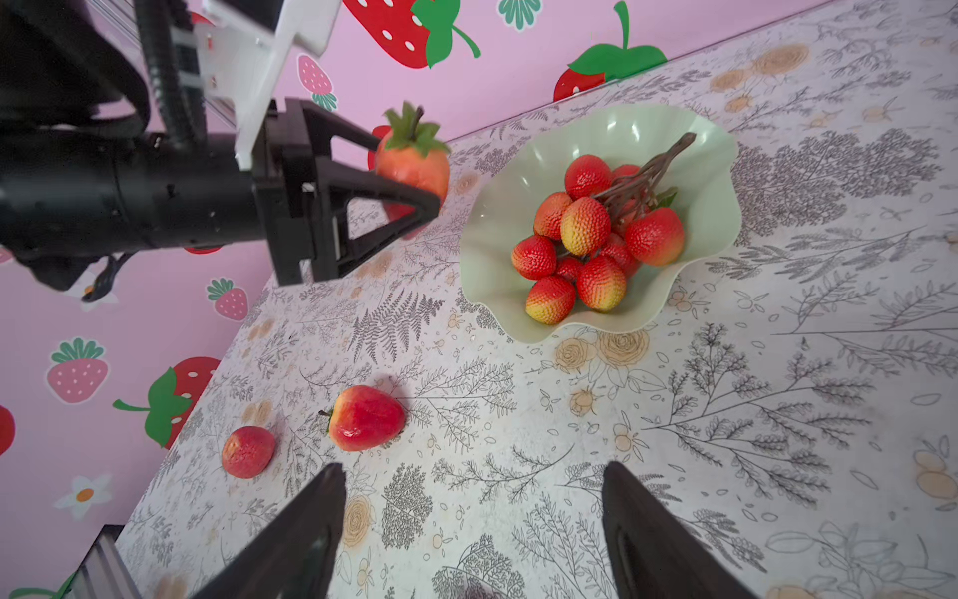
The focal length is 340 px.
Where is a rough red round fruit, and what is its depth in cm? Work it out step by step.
Pixel: (534, 252)
Edges: (515, 268), (554, 248)
Apparent span = sqrt((554 - 515)**2 + (268 - 248)**2) = 44 px
Actual span ~ 3.5 cm
Distance = focal length * actual span / apparent span = 340 * 3.5 / 44 = 27.0 cm
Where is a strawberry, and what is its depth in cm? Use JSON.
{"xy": [78, 375], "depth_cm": 55.1}
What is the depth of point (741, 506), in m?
0.19
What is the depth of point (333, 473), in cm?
8.8
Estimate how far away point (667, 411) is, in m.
0.23
